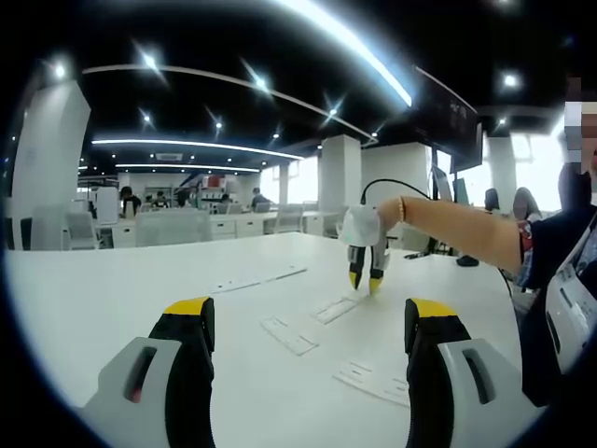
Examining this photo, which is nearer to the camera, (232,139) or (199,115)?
(199,115)

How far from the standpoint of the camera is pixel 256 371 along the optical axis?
204mm

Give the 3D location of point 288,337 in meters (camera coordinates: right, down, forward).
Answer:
(-0.032, 0.196, 0.294)

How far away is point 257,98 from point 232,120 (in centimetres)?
101.4

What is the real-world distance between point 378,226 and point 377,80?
10.712ft

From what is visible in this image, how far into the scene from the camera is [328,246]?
1089mm

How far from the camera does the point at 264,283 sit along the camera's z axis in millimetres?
565

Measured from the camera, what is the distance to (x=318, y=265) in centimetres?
76.0

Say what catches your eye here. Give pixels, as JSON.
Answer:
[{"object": "table", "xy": [112, 289]}]

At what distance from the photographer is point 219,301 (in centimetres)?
41.8

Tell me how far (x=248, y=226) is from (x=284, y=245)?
188.1 centimetres

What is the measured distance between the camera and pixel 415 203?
0.355 metres

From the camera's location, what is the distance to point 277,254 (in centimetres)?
92.1

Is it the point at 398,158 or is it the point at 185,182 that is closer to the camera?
the point at 398,158

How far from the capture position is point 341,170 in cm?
436.6

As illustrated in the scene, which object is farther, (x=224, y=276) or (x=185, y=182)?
(x=185, y=182)

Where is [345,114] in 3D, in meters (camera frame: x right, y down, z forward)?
(0.786, -2.205, 3.594)

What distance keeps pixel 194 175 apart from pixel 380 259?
6586mm
